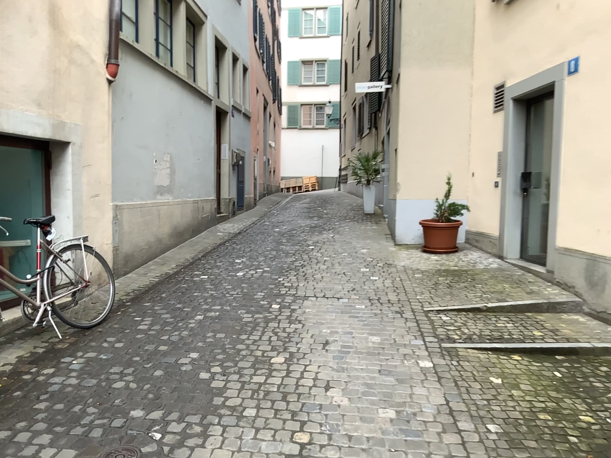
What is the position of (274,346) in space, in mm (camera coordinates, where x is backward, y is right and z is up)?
(-3750, -192, -862)

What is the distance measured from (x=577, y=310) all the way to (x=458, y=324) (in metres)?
1.34

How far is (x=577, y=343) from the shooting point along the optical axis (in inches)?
153

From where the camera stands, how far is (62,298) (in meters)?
3.97

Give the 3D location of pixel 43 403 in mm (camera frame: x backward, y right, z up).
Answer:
(-2857, -1449, -979)

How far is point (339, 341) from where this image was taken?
12.7 feet

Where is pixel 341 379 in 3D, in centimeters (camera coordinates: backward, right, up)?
(-321, 26, -95)

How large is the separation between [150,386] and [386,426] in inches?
56.6

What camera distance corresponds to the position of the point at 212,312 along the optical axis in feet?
15.0

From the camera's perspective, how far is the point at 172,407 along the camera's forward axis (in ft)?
9.34

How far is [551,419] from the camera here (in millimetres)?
2820

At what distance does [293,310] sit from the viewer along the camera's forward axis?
4617 mm

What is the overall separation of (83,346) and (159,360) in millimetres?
674

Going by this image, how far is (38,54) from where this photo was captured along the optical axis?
162 inches

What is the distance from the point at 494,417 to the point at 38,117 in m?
3.98

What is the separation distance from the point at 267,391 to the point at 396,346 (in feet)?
3.89

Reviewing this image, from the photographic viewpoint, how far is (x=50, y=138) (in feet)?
14.1
